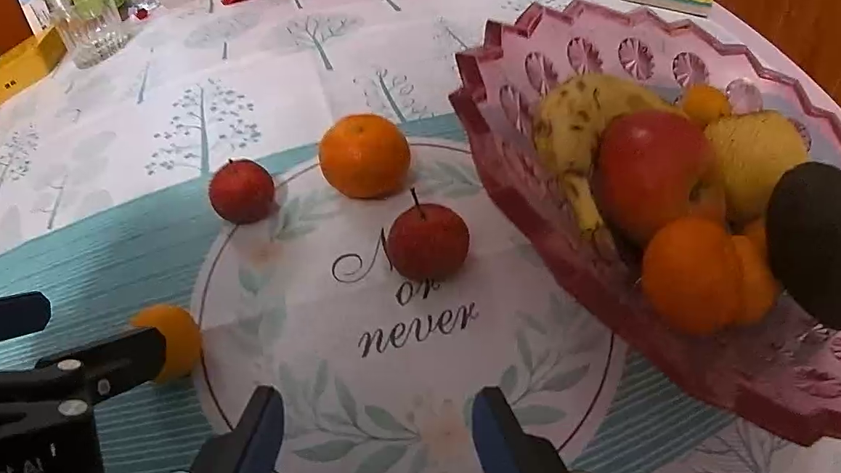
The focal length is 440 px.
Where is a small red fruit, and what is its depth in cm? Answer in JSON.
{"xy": [244, 185], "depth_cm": 21.0}
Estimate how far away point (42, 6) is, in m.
0.442
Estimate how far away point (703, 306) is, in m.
0.124
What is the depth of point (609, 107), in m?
0.186
